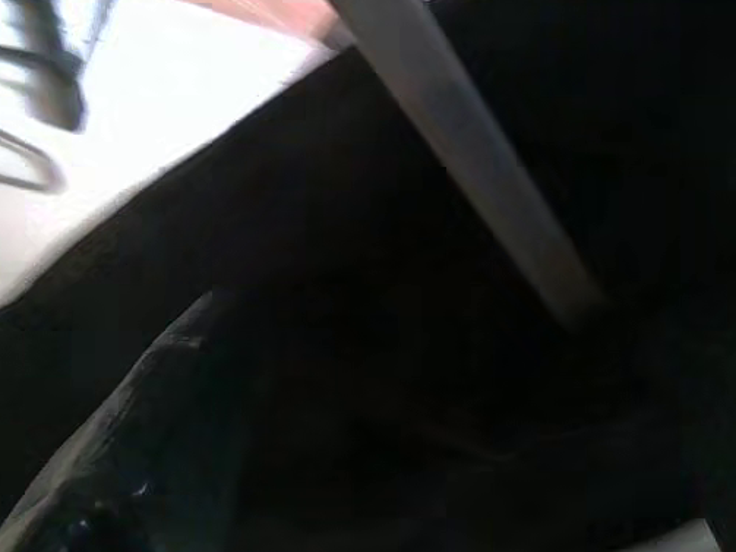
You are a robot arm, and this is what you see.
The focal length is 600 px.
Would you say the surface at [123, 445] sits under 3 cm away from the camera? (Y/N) N
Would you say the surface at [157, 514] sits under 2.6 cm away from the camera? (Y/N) N
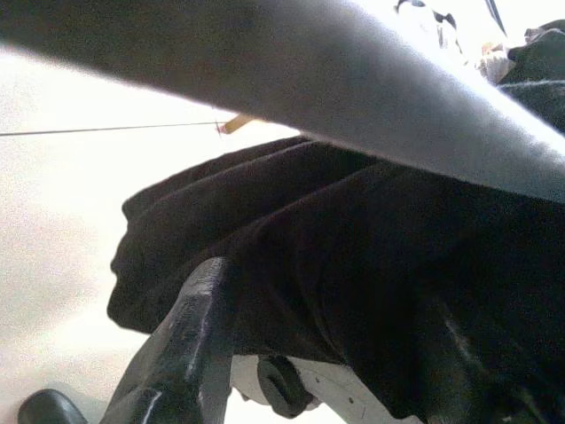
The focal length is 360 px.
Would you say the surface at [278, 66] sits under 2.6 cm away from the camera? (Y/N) N
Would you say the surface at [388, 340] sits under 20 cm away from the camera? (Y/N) Y
